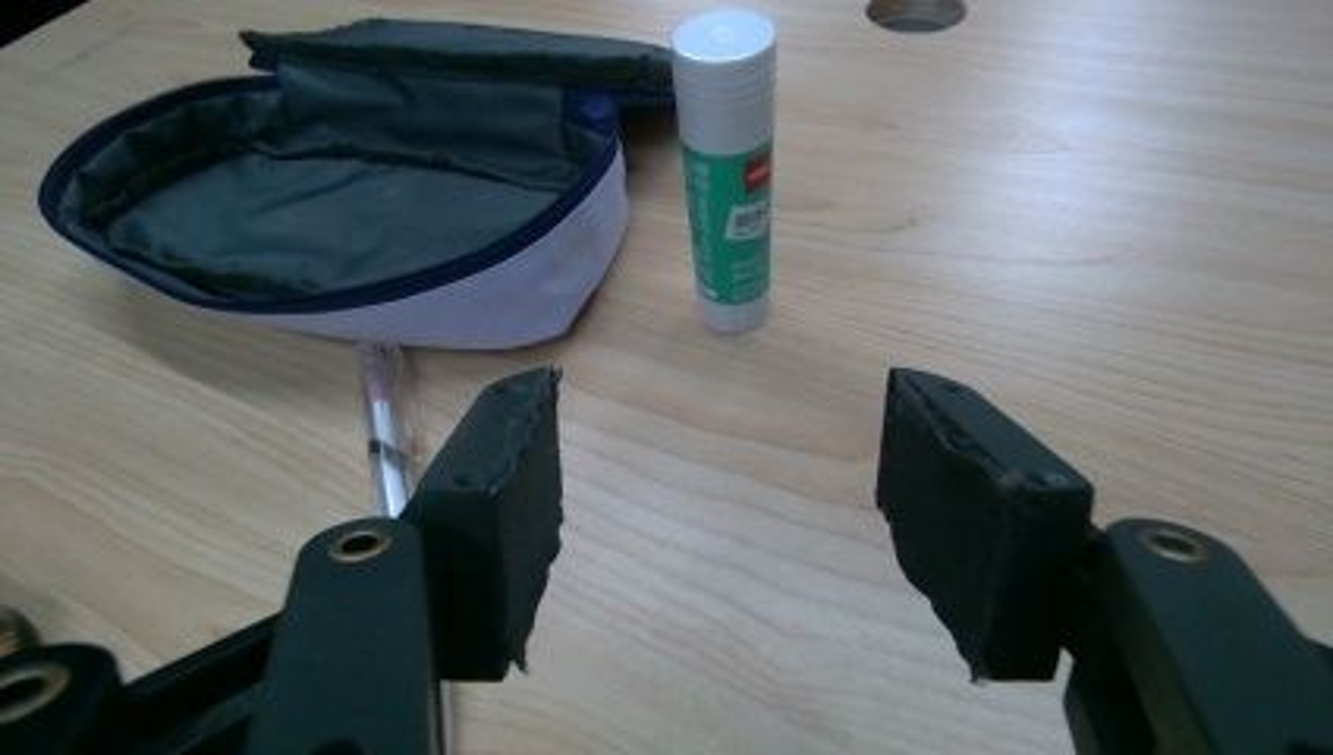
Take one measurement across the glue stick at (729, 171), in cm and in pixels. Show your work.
Actual span ≈ 2.3 cm
Edge pixels: (686, 171), (771, 171)
Apparent span = 771 − 686 = 85 px
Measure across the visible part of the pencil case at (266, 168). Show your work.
Actual span ≈ 21.9 cm
Edge pixels: (68, 151), (625, 201)
Apparent span = √((625 − 68)² + (201 − 151)²) = 559 px
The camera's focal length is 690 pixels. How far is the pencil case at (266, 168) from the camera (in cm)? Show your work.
Depth = focal length × actual span / apparent span = 690 × 21.9 / 559 = 27.0 cm
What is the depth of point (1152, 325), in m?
0.21
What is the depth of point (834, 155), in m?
0.28
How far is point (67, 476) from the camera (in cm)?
22.6
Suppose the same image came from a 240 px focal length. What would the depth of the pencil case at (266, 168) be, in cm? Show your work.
Depth = focal length × actual span / apparent span = 240 × 21.9 / 559 = 9.4 cm
